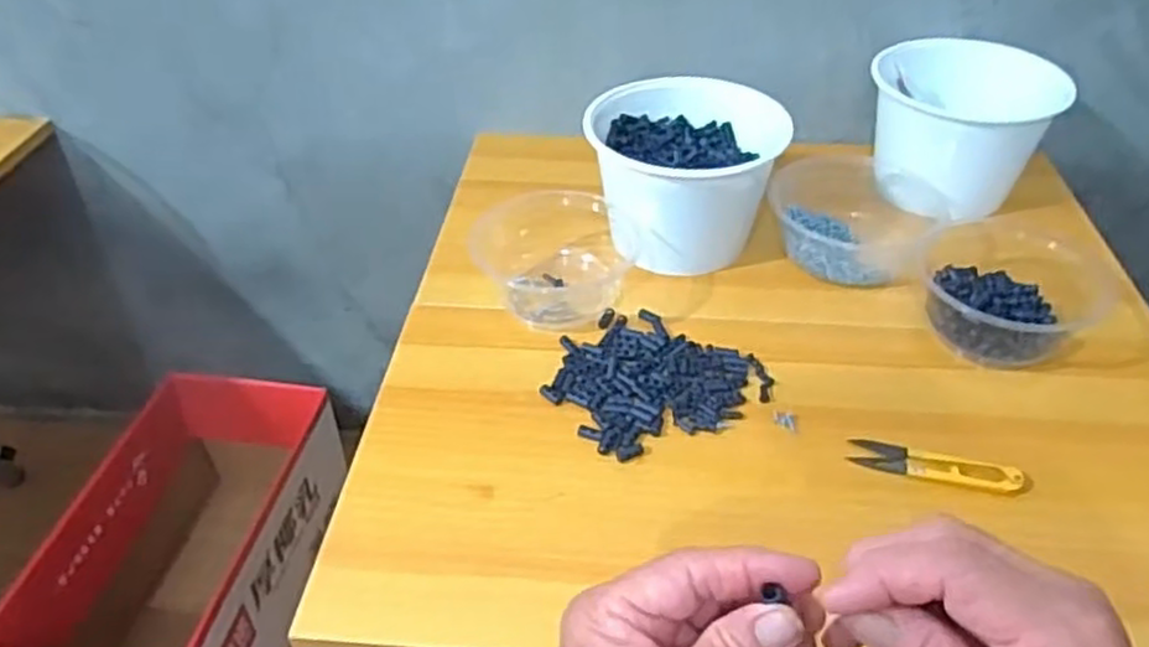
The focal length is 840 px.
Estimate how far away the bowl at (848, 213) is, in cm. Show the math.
Opposite edges: (775, 215), (948, 215)
Physical size ≈ 15.2 cm
Size in the image = 948 − 775 = 173 px
Depth = focal length × physical size ÷ size in the image = 840 × 15.2 ÷ 173 = 73.8 cm
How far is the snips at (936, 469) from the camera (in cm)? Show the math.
Opposite edges: (848, 442), (1027, 478)
Physical size ≈ 11.9 cm
Size in the image = √((1027 − 848)² + (478 − 442)²) = 183 px
Depth = focal length × physical size ÷ size in the image = 840 × 11.9 ÷ 183 = 54.6 cm
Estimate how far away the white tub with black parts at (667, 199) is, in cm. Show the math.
Opposite edges: (582, 131), (794, 131)
Physical size ≈ 18.4 cm
Size in the image = 794 − 582 = 212 px
Depth = focal length × physical size ÷ size in the image = 840 × 18.4 ÷ 212 = 72.9 cm
